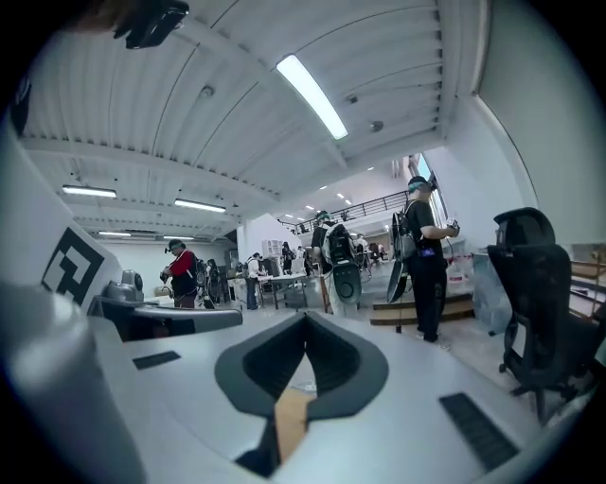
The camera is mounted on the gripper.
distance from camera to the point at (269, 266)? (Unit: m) Its depth is about 4.16 meters.
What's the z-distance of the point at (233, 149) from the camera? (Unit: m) About 1.81 meters from the camera.
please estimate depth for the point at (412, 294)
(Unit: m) Roughly 1.95 meters.
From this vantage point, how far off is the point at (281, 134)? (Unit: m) That's 1.75 meters.
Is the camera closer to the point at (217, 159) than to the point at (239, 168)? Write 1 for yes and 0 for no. 1
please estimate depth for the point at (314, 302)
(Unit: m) About 3.06 meters from the camera.
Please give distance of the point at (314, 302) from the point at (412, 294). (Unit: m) I'd say 1.97 meters.
